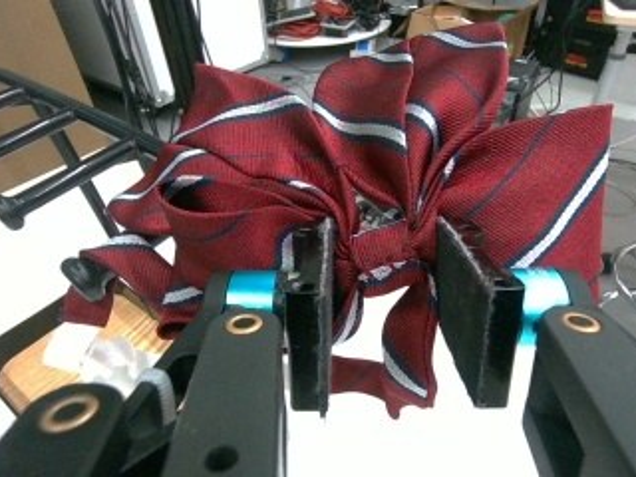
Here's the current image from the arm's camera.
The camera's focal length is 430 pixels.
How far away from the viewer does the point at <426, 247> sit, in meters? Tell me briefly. That's 0.11 meters.
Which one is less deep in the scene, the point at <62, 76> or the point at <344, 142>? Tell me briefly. Closer: the point at <344, 142>
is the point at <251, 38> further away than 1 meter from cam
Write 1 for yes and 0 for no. 1
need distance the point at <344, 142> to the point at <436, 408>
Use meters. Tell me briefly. My estimate is 0.21 meters.
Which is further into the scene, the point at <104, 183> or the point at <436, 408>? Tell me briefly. The more distant is the point at <104, 183>.
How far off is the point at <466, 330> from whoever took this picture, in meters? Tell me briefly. It's roughly 0.09 meters from the lens.
